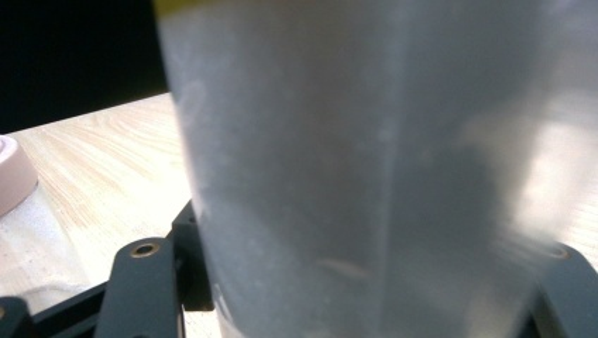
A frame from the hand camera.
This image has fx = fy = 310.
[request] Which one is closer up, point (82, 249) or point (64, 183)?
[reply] Of point (82, 249) and point (64, 183), the camera is closer to point (82, 249).
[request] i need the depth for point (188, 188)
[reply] The depth at point (188, 188) is 10.2 in.
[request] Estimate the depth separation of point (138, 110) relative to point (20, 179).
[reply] Point (138, 110) is farther from the camera than point (20, 179) by 13.0 in.
